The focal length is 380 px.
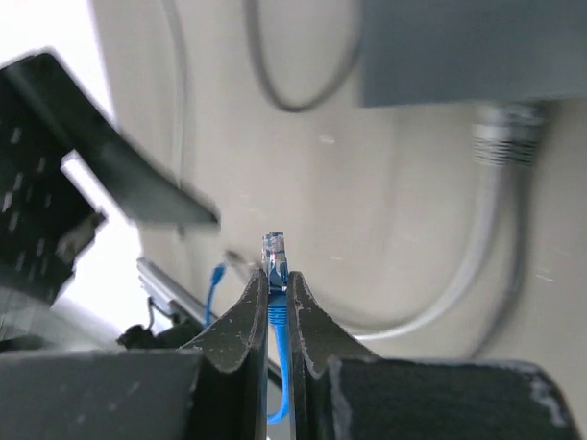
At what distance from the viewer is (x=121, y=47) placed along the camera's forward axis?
2.010 ft

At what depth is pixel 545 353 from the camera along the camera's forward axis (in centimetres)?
23.0

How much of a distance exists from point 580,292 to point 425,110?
14.0 cm

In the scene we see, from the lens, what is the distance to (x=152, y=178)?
17.8 cm

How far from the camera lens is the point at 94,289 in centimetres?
87.9

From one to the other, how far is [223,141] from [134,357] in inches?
16.97

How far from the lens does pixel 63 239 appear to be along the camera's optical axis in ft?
0.676

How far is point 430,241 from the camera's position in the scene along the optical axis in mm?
270

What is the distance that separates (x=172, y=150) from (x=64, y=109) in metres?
0.398

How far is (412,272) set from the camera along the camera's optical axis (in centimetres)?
29.0

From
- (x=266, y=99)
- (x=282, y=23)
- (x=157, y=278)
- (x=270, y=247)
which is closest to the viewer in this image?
(x=270, y=247)

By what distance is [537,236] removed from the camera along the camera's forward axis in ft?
0.708

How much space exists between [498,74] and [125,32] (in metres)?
0.586

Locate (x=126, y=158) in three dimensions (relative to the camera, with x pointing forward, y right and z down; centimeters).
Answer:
(17.8, -8.0, -2.9)

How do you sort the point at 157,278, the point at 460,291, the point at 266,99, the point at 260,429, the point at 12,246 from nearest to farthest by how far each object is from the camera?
the point at 260,429 < the point at 12,246 < the point at 460,291 < the point at 266,99 < the point at 157,278

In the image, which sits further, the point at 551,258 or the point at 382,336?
the point at 382,336

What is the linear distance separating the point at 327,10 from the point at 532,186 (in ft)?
0.629

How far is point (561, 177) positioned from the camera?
0.199 metres

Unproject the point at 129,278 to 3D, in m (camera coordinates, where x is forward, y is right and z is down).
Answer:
(0.927, -0.410, 0.145)

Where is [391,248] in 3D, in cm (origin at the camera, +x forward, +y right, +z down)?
(29.9, 7.8, 2.3)

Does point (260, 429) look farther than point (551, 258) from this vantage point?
No

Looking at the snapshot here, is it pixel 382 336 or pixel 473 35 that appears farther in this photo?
pixel 382 336

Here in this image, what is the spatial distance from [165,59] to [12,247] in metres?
0.399
